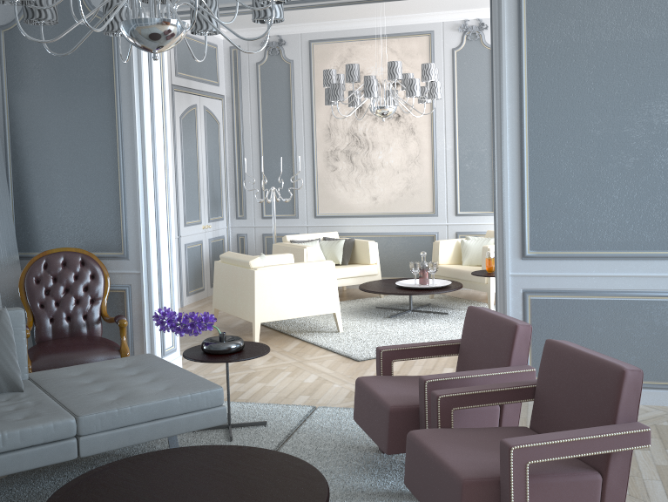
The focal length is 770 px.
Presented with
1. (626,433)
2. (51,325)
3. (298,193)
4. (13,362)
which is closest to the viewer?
(626,433)

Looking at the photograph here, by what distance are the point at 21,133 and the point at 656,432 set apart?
3907mm

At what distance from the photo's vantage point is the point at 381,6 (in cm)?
712

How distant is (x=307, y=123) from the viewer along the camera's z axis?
315 inches

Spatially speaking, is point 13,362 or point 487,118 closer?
point 13,362

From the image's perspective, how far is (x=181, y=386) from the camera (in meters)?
3.20

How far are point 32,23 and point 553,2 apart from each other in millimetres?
2491

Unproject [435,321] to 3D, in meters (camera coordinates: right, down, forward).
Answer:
(0.81, 0.55, 6.16)

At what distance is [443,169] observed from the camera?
769cm

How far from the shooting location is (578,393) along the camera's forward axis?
2.46 m

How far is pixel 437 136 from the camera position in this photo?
7675 mm

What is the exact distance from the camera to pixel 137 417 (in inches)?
116

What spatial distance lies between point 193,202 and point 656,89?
15.6 feet

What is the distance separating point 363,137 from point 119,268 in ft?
12.5

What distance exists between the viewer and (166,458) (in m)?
2.74

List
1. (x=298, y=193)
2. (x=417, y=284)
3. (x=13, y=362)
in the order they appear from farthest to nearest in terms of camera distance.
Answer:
(x=298, y=193) > (x=417, y=284) > (x=13, y=362)

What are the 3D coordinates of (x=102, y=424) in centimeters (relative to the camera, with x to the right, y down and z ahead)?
(-86, 64, 288)

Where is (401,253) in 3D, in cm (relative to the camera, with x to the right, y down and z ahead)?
(68, 2, 790)

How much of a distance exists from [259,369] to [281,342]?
756mm

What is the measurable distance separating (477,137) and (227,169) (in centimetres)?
267

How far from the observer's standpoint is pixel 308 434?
3.63 meters

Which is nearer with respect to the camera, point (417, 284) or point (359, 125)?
point (417, 284)

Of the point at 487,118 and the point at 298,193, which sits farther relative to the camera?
the point at 298,193
